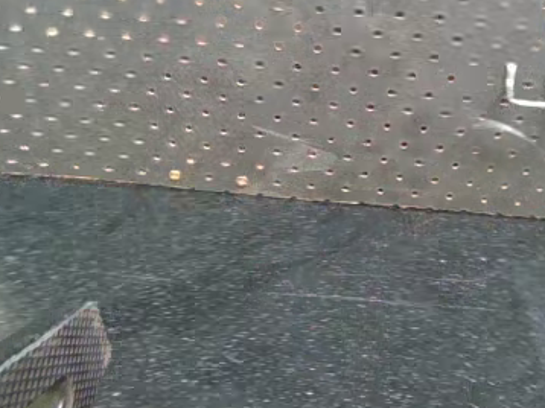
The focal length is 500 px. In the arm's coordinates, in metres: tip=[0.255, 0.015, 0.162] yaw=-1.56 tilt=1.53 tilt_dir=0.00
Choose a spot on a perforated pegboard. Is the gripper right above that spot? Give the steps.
Perforated pegboard: at (183, 29)
Going straight down, the gripper lands: below the image
Gap right in the image ≈ -0.112 m
Gap up in the image ≈ 0.251 m
Image right, in the arm's axes = (cos(yaw), sin(yaw)) = (cos(-1.56), sin(-1.56)) = (0.011, -1.000)
Image up, in the arm's axes = (-sin(yaw), cos(yaw)) = (1.000, 0.011)
Move = gap right * image right + gap up * image up = -0.112 * (0.011, -1.000) + 0.251 * (1.000, 0.011) = (0.250, 0.115) m
New position = tip + move = (0.255, 0.015) + (0.250, 0.115) = (0.505, 0.130) m
Distance to move = sqrt(0.250^2 + 0.115^2) = 0.275 m
Lined up (within 0.02 m)? 0.275 >= 0.02, so no
